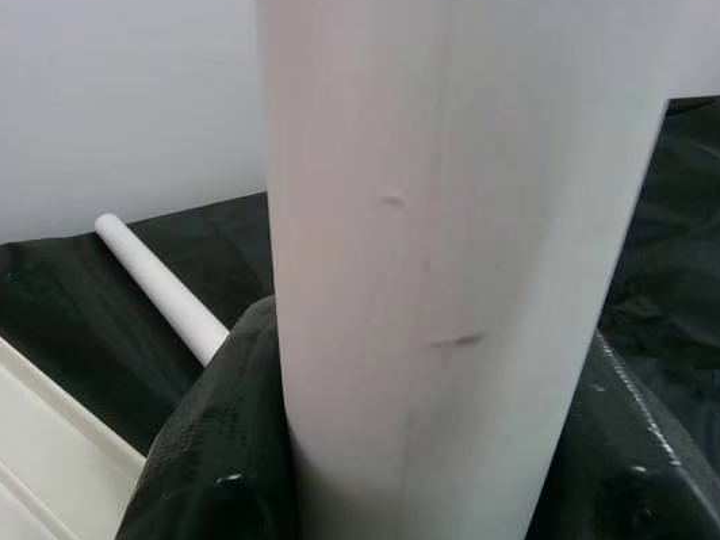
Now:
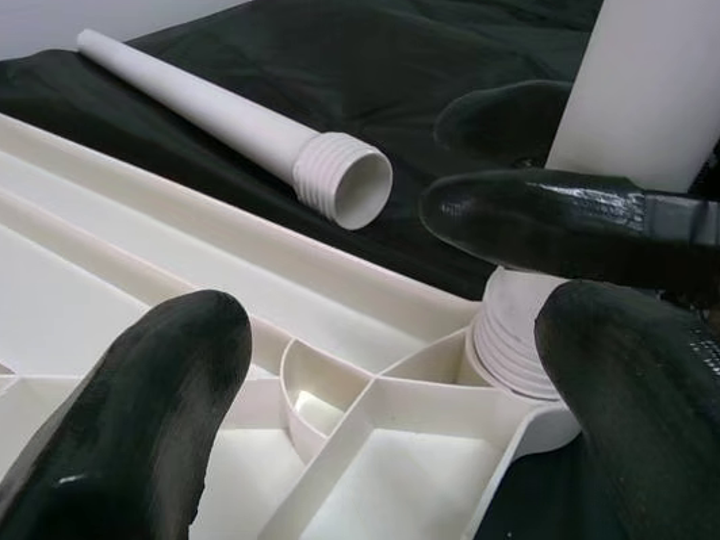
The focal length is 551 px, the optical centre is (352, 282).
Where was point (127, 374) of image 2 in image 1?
on the gripper
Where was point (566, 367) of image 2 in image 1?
on the gripper
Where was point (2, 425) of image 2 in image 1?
out of view
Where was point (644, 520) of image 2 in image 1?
on the gripper
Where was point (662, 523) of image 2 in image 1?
on the gripper
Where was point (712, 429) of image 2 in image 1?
on the gripper
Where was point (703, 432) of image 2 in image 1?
on the gripper
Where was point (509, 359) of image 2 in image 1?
out of view
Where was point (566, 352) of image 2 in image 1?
on the gripper
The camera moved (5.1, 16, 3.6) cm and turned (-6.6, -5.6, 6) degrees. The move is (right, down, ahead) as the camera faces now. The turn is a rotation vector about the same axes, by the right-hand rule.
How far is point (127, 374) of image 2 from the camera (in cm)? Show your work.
In image 1: it moves with the camera, so can't triangulate
Depth by eye ≈ 6.7 cm
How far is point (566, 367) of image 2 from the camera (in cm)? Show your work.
In image 1: it moves with the camera, so can't triangulate
Depth by eye ≈ 9.2 cm
